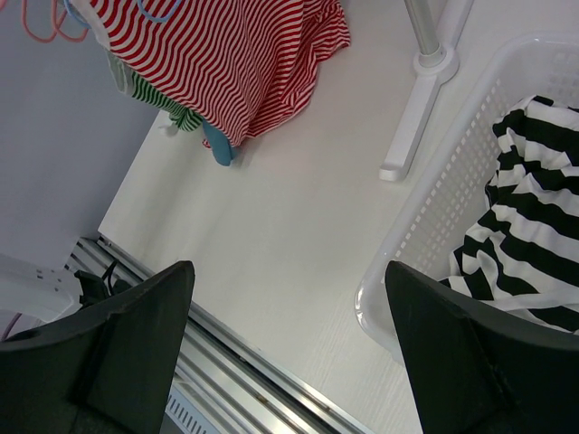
1. What's the straight distance from pixel x=312, y=137 over to pixel x=431, y=240?
A: 17.3 centimeters
B: 27.1 centimeters
B
2. What's nearer the camera in this picture, pixel x=239, y=415 or pixel x=97, y=192?
A: pixel x=97, y=192
B: pixel x=239, y=415
B
3. Could you estimate how far pixel x=464, y=144 is from the camera?
A: 37.0 centimeters
B: 74.8 centimeters
C: 18.3 centimeters
D: 9.0 centimeters
A
4. i need the depth for pixel x=418, y=153
A: 48.0 centimeters
B: 23.2 centimeters
A
5. Give the range difference of pixel x=312, y=137 relative to pixel x=431, y=240.
A: 88.4 centimeters
B: 40.3 centimeters
C: 193.7 centimeters
D: 18.4 centimeters
D
